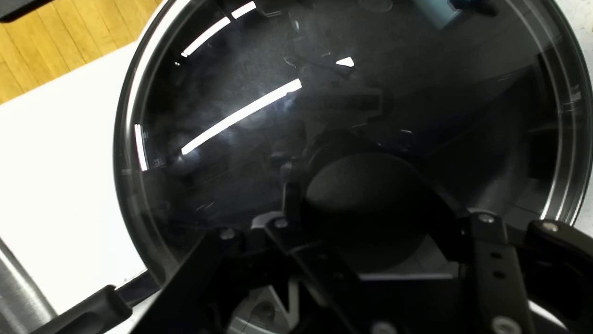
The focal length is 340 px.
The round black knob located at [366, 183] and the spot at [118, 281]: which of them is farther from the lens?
The spot at [118, 281].
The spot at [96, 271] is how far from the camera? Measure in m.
0.297 m.
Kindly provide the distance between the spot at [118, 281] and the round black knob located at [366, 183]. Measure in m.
0.257 m.
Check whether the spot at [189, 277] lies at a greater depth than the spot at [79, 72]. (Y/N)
N.
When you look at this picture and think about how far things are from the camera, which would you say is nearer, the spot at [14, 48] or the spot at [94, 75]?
The spot at [94, 75].
